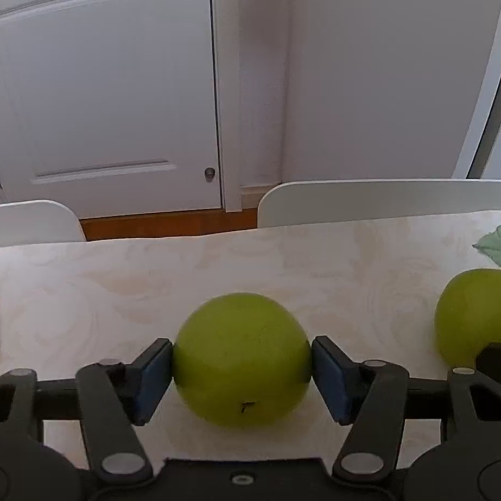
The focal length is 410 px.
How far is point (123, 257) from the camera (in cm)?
22.4
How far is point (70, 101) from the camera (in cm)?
100.8
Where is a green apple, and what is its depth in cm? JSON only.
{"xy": [241, 353], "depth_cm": 13.0}
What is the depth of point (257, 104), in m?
1.082
